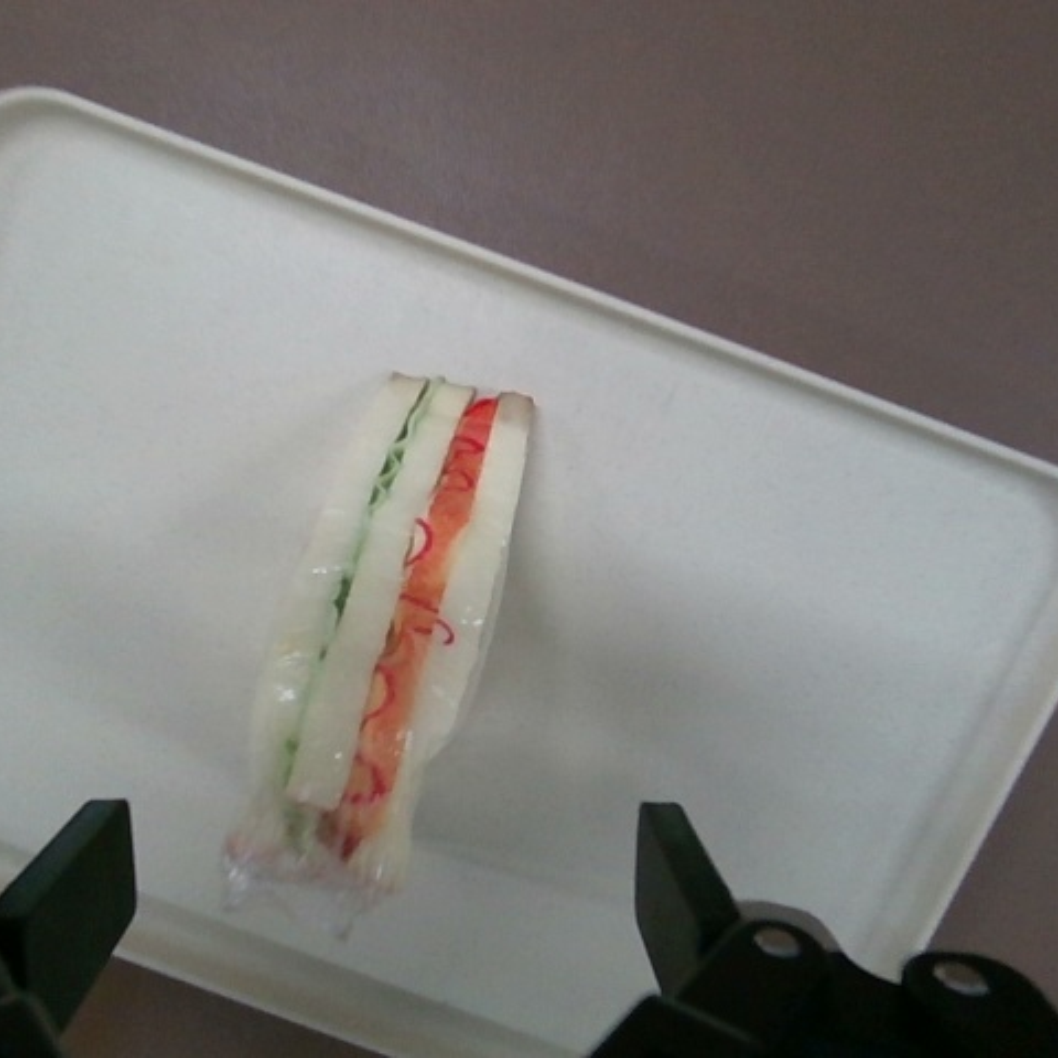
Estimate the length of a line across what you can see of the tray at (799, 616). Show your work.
Real size ≈ 27.0 cm
Opposite edges: (286, 1015), (561, 280)
Apparent size = √((561 − 286)² + (1015 − 280)²) = 785 px
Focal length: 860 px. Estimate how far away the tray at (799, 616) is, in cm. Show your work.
Distance from the camera = focal length × real size / apparent size = 860 × 27.0 / 785 = 29.6 cm
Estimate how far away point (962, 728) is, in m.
0.28
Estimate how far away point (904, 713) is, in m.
0.28
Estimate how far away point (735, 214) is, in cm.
25.6
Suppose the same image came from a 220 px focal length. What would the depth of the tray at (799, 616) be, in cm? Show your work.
Distance from the camera = focal length × real size / apparent size = 220 × 27.0 / 785 = 7.6 cm
